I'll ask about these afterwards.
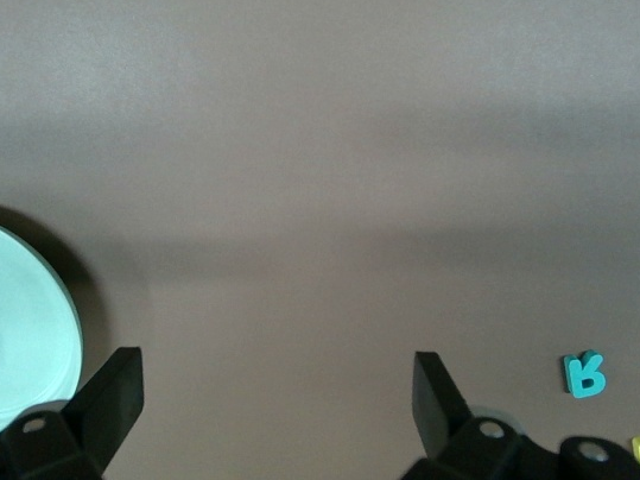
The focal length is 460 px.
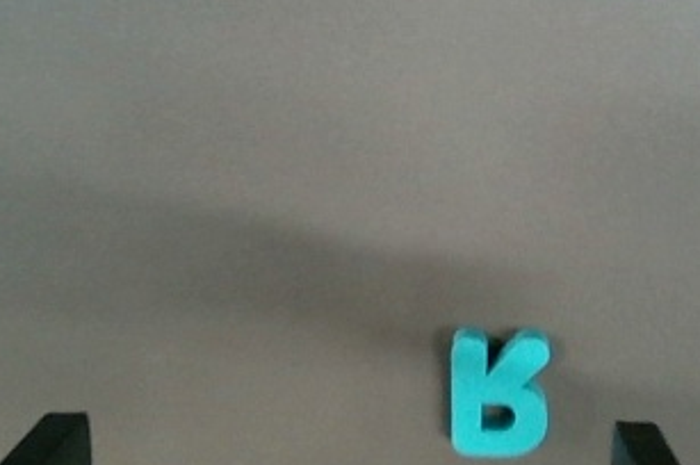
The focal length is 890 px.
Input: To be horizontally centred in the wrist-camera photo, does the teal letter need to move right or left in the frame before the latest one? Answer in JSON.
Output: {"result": "left"}
